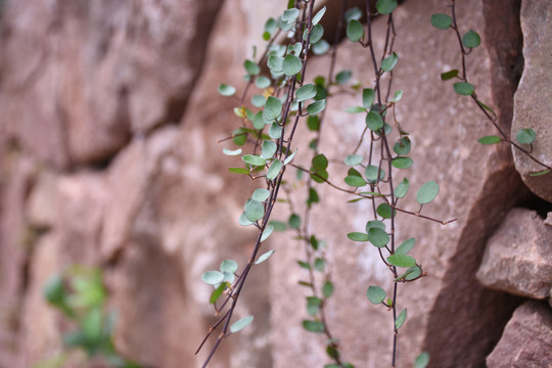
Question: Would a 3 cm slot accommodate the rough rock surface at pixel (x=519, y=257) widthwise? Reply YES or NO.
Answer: NO

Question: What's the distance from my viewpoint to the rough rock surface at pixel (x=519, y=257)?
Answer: 52 cm

